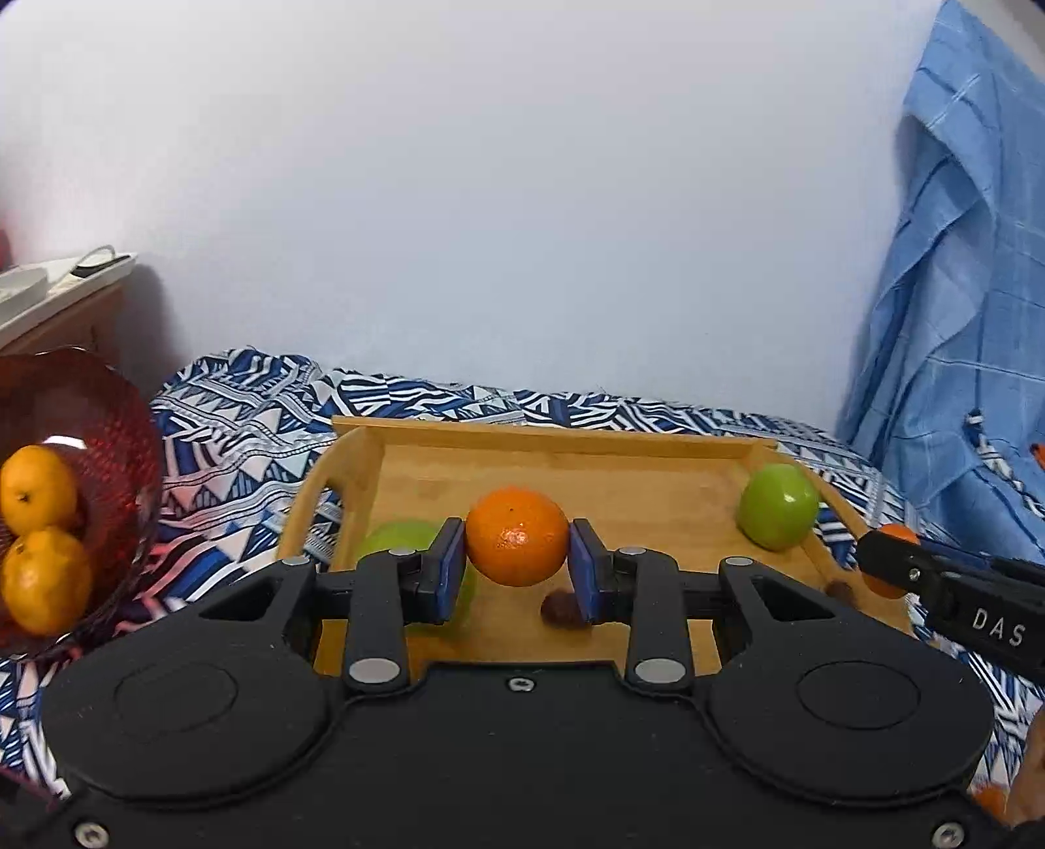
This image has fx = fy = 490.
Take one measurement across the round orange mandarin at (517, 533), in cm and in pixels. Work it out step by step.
Physical span: about 3.1 cm
Opposite edges: (517, 487), (517, 587)
Span in the image = 587 - 487 = 100 px
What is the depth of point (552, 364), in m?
0.544
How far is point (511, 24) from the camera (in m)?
0.362
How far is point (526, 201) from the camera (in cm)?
45.7
